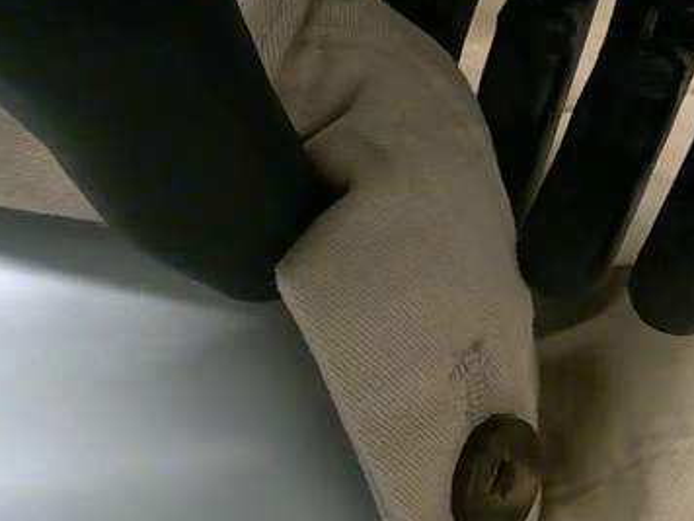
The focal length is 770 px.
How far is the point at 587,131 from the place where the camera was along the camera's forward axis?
0.121 meters

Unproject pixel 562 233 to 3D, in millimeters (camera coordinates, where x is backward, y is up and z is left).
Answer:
(-122, 4, -35)

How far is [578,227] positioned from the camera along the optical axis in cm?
12.1

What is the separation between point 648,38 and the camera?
0.386ft

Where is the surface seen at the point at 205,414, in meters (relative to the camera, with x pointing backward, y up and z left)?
(-0.139, -0.027, 0.025)

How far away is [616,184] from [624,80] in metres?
0.016

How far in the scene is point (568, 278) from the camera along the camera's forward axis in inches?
4.84

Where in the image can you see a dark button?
(496, 479)

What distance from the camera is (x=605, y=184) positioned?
120 mm

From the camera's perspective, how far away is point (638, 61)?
0.118 m

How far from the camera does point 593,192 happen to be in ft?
0.395

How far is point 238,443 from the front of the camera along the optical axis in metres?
0.137
